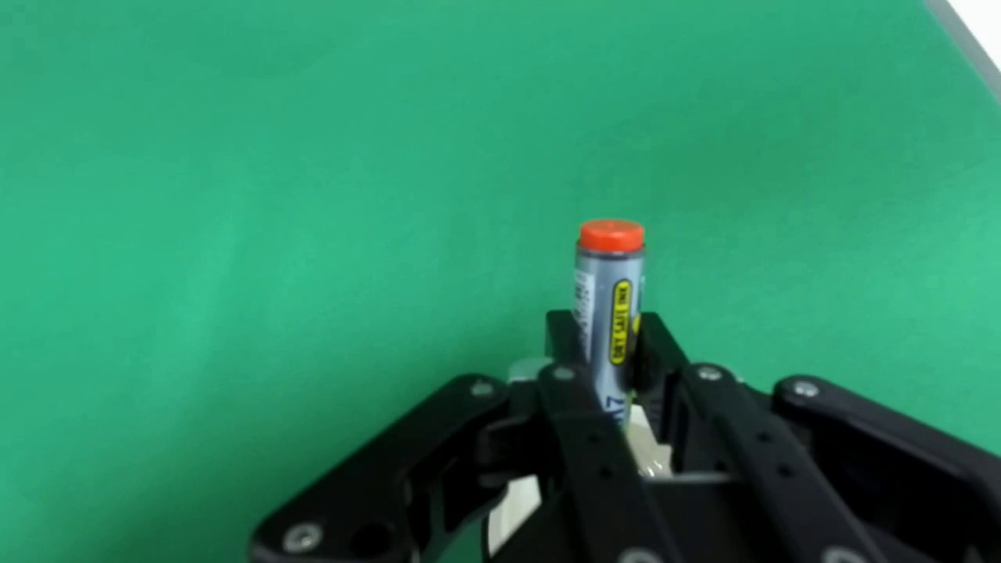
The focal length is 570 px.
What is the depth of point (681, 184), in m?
0.32
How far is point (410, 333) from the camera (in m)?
0.31
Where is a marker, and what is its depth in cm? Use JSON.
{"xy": [610, 243], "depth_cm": 15.0}
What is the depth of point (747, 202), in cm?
31.6
